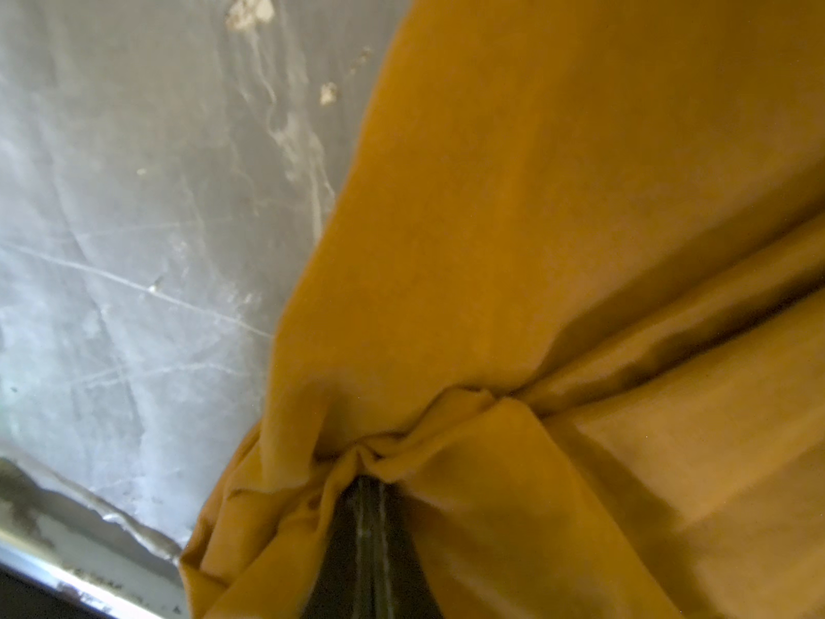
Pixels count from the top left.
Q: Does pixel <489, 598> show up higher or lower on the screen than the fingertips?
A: Lower.
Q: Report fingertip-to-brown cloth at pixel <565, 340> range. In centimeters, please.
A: 6.4 centimetres.
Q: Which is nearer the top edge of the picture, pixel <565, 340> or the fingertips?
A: Pixel <565, 340>.
